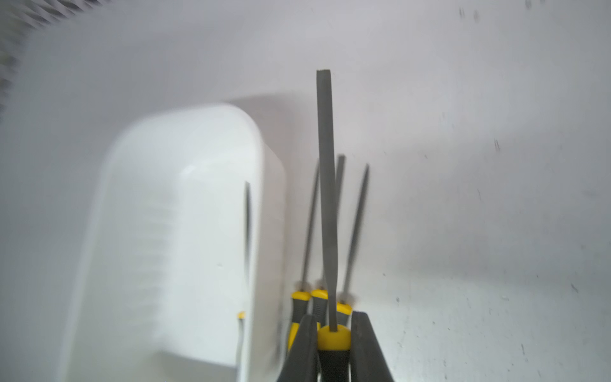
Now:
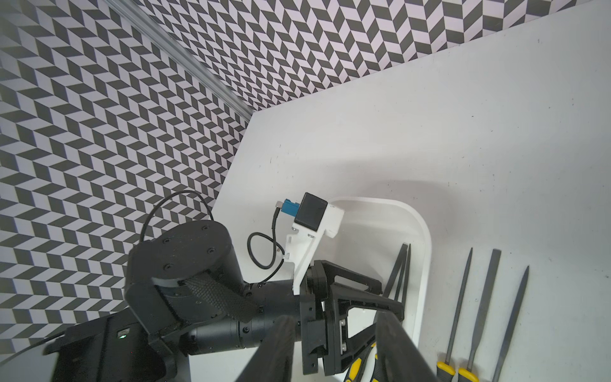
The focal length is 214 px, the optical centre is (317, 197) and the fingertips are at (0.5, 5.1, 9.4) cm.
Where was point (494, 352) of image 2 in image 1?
[344, 260]
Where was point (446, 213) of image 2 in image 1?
[291, 125]
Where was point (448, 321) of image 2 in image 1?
[301, 246]
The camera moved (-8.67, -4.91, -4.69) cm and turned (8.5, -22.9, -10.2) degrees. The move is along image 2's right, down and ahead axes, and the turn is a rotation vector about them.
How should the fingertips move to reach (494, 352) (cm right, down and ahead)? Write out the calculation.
In image 1: (344, 260)
Lens distortion: small
Corrected for the turn = (344, 260) rotated by (-8.5, 22.9, 10.2) degrees = (427, 322)
Shift in x = 427 - 494 = -67 px
Pixels from centre = 427 - 317 = 110 px
Depth = (focal length * move right - pixels from centre * move ahead) / shift = (214 * (-8.67) - 110 * (-4.69)) / (-67) = (-1855.38 - (-515.9)) / (-67) = -1339.48 / (-67) = 20.0 cm
Right of the camera: about 16.6 cm
Down from the camera: about 13.5 cm
Offset = (right, down, depth) - fingertips = (16.6, 13.5, 20.0) - (0.5, 5.1, 9.4) = (16.1, 8.4, 10.6) cm
Between the fingers? no
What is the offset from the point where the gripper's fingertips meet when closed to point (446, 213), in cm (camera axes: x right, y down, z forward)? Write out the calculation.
In image 1: (291, 125)
Lens distortion: small
Corrected for the turn = (291, 125) rotated by (-8.5, 22.9, 10.2) degrees = (388, 161)
Shift in x = 388 - 446 = -58 px
Pixels from centre = 388 - 317 = 71 px
Depth = (focal length * move right - pixels from centre * move ahead) / shift = (214 * (-8.67) - 71 * (-4.69)) / (-58) = (-1855.38 - (-332.99)) / (-58) = -1522.39 / (-58) = 26.2 cm
Right of the camera: about 15.8 cm
Down from the camera: about 1.8 cm
Offset = (right, down, depth) - fingertips = (15.8, 1.8, 26.2) - (0.5, 5.1, 9.4) = (15.3, -3.3, 16.8) cm
Between the fingers? no
